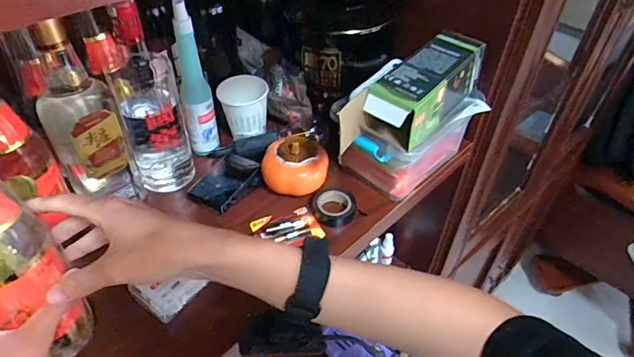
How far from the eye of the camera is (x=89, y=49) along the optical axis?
20.95 inches

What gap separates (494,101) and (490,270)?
0.89 metres

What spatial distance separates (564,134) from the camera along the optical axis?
4.145 feet

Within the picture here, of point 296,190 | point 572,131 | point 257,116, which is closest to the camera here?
point 296,190

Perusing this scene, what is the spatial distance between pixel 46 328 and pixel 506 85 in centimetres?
63.6

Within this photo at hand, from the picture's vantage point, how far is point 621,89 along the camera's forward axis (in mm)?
1524

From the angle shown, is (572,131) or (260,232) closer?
(260,232)

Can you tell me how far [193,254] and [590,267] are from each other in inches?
70.13

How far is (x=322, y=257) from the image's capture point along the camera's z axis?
1.145 feet

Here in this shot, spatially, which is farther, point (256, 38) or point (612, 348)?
point (612, 348)

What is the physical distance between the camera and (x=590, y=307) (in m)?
1.88

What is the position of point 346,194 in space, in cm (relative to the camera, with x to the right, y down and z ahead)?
(4.0, 2.2, 59.3)

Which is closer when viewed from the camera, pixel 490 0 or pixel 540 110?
pixel 490 0

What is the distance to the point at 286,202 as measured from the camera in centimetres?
59.6

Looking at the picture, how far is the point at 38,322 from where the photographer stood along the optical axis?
331mm

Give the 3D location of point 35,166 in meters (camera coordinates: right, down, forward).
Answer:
(-0.299, -0.013, 0.465)

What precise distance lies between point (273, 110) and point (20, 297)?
44.2 cm

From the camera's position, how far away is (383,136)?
529 millimetres

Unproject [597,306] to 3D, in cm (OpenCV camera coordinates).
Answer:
(120.0, 54.9, 186.4)

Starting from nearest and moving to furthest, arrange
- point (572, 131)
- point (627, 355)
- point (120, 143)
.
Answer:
1. point (120, 143)
2. point (572, 131)
3. point (627, 355)

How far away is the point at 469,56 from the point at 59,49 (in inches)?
18.77

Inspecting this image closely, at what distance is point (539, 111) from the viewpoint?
4.341 feet

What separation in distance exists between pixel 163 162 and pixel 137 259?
36.6 cm
